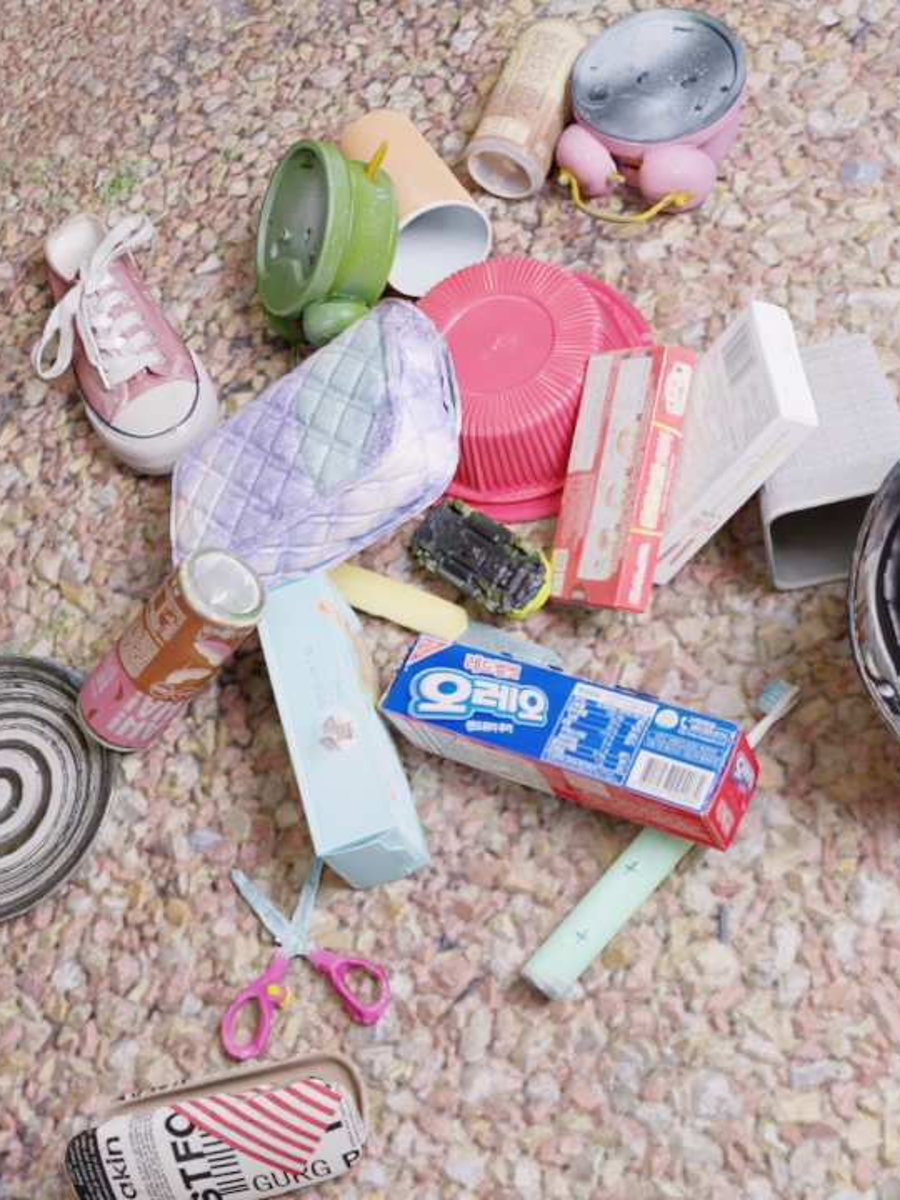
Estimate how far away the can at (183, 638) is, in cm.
91.0
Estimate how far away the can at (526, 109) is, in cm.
106.2
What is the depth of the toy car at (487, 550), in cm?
93.6
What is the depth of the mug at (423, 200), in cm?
105.3
